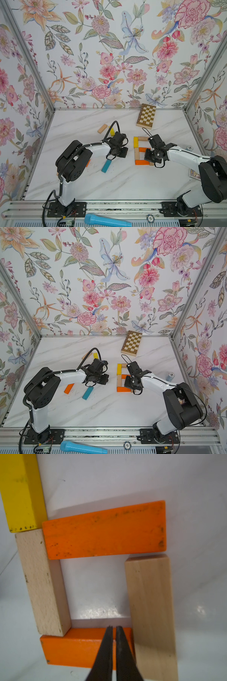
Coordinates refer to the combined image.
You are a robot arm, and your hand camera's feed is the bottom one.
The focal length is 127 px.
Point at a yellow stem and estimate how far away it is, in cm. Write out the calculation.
Position in the image: (20, 491)
Edges: (0, 494), (41, 486)
Size in pixels = sqrt((41 - 0)^2 + (494 - 486)^2) = 42 px
True size ≈ 3.3 cm
Depth = focal length * true size / size in pixels = 127 * 3.3 / 42 = 10.0 cm
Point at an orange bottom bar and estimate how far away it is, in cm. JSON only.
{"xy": [73, 648], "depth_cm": 11.6}
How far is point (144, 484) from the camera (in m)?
0.09
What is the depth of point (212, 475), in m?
0.08
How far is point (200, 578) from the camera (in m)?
0.09
